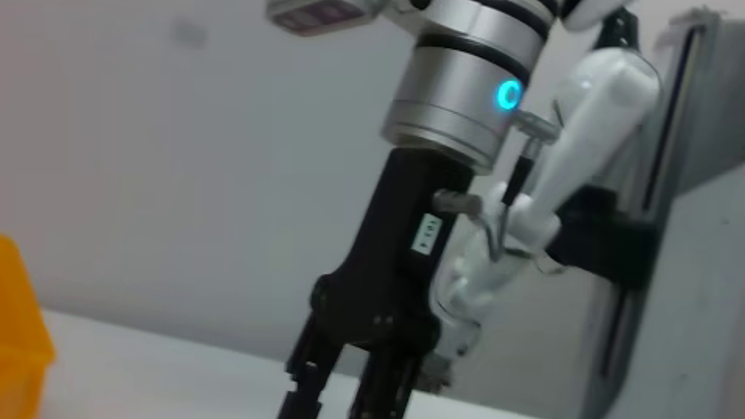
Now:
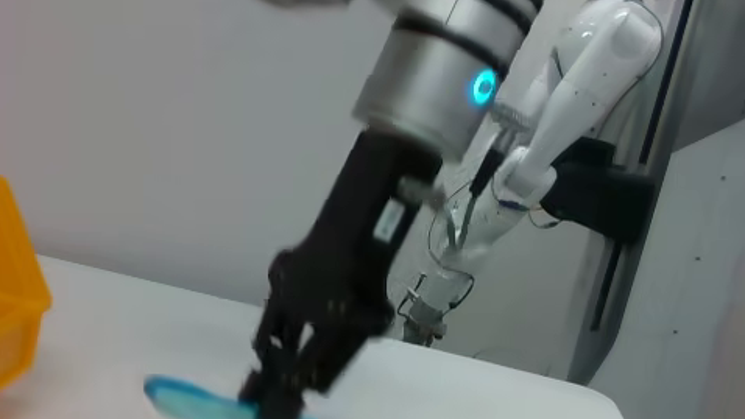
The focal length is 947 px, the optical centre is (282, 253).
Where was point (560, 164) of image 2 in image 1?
[563, 212]
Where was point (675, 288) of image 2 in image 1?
[683, 333]
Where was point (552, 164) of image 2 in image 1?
[556, 212]
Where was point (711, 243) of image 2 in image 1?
[716, 288]
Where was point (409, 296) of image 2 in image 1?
hidden
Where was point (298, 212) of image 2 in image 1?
[298, 264]
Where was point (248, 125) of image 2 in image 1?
[248, 181]
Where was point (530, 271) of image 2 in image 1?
[539, 318]
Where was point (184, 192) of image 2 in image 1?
[187, 246]
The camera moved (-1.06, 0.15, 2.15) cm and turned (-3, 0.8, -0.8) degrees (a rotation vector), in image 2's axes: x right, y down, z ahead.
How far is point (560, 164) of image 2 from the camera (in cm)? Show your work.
Match in image 1: (563, 212)
Lens distortion: small
Corrected for the turn = (563, 212) rotated by (3, -0.8, 0.8) degrees = (551, 166)
Shift in x = 551 - 560 = -9 px, too small to triangulate
Depth ≈ 190.8 cm
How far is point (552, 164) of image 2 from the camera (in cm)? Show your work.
Match in image 1: (556, 212)
Lens distortion: small
Corrected for the turn = (556, 212) rotated by (3, -0.8, 0.8) degrees = (544, 166)
Shift in x = 544 - 552 = -8 px, too small to triangulate
Depth ≈ 190.4 cm
